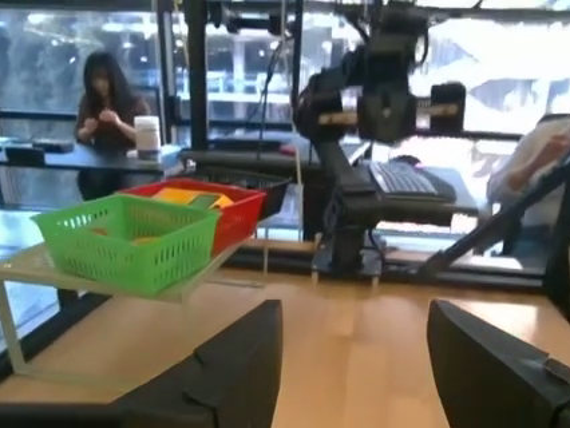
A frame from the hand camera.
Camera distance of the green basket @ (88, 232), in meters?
The depth is 0.397 m.
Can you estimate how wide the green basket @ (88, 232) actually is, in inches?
About 6.6 in across.
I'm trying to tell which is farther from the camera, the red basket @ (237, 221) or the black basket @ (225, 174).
The black basket, by depth.
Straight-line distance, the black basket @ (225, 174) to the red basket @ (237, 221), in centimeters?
About 66.1 cm.
